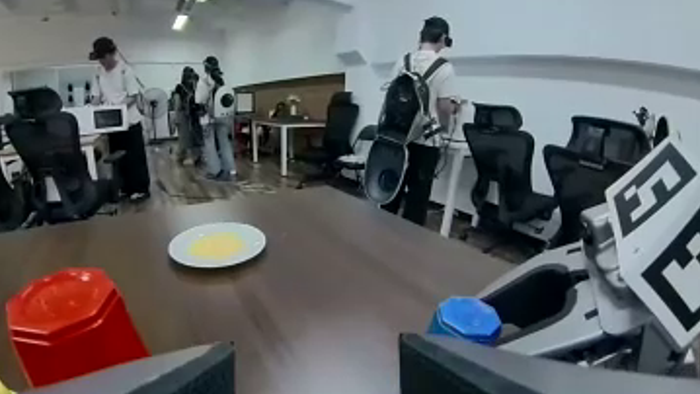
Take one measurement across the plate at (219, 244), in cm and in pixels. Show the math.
Real size ≈ 15.5 cm
Opposite edges: (168, 246), (264, 246)
Size in pixels = 264 - 168 = 96 px
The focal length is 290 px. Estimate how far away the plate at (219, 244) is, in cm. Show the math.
Depth = focal length · real size / size in pixels = 290 · 15.5 / 96 = 46.8 cm
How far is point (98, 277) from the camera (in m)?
0.107
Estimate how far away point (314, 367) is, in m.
0.250
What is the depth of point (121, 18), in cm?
413.0
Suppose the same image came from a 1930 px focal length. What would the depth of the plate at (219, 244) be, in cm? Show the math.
Depth = focal length · real size / size in pixels = 1930 · 15.5 / 96 = 311.6 cm
